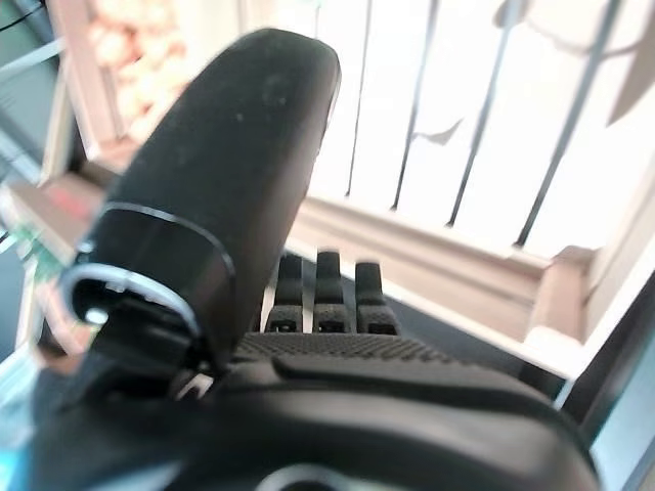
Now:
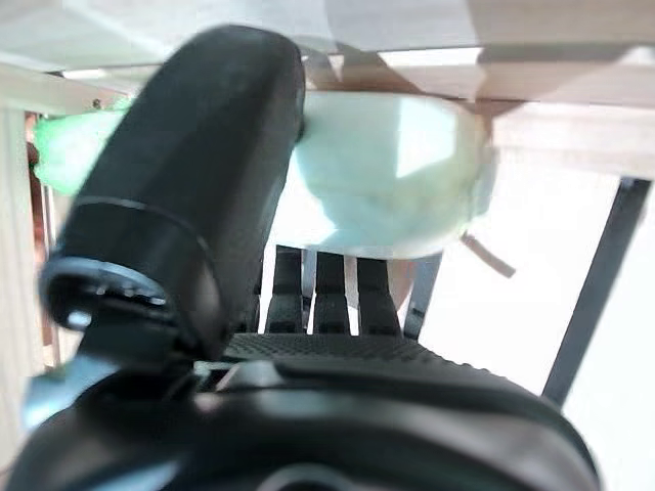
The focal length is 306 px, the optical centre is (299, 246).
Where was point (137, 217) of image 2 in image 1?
on the gripper
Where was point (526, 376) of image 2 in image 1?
[578, 35]
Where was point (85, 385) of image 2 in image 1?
moved
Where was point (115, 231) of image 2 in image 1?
on the gripper
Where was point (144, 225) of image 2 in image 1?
on the gripper
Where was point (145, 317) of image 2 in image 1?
on the gripper
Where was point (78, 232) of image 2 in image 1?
on the gripper
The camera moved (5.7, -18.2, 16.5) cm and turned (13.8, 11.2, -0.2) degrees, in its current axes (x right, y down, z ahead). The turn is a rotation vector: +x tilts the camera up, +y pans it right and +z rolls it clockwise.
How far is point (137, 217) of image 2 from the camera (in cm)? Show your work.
Same point in image 1: it moves with the camera, so can't triangulate
Depth by eye ≈ 5.1 cm
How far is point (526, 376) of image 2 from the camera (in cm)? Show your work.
Same point in image 1: (578, 35)
Lens distortion: too large to triangulate
Depth by eye ≈ 17.1 cm
